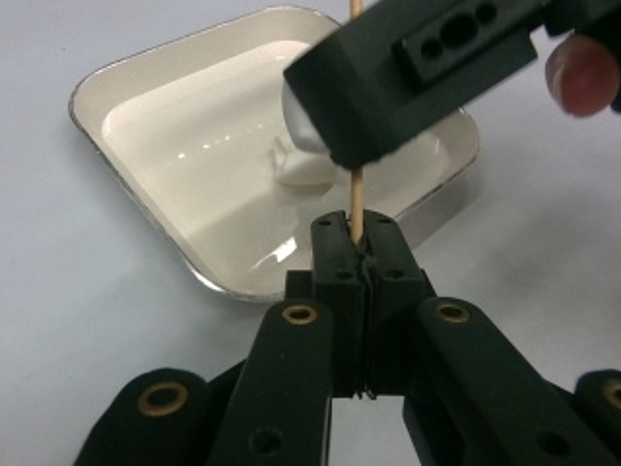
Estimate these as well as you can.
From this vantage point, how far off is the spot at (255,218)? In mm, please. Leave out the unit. 180
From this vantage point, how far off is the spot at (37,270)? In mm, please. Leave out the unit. 160
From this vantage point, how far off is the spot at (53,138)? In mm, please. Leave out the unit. 197
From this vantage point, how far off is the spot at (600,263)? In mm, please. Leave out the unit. 187
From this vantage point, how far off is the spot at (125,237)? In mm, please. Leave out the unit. 172
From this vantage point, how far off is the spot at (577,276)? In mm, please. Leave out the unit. 182
